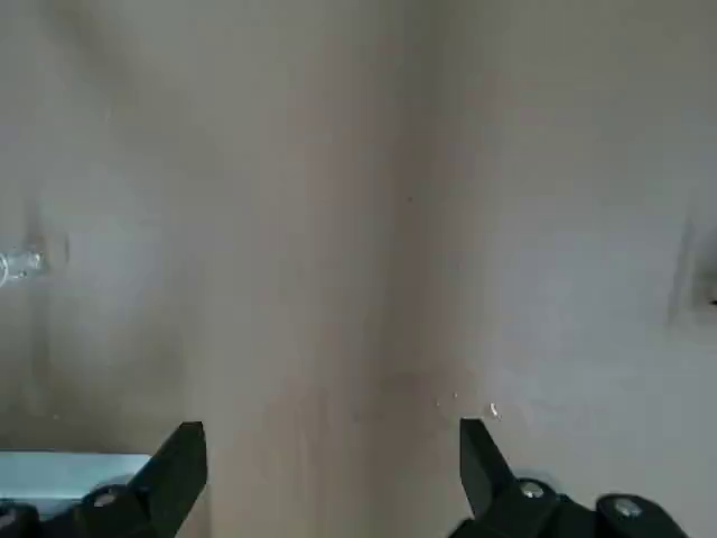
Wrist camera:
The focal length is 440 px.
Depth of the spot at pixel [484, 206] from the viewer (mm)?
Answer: 521 millimeters.
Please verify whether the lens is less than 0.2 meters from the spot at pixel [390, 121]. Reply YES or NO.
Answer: NO.
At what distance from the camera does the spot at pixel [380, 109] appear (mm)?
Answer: 504 millimeters.
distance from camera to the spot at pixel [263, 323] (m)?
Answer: 0.542 meters.
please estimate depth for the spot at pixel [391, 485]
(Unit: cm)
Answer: 57.6 centimeters.
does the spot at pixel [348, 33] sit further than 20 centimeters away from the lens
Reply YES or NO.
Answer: YES.
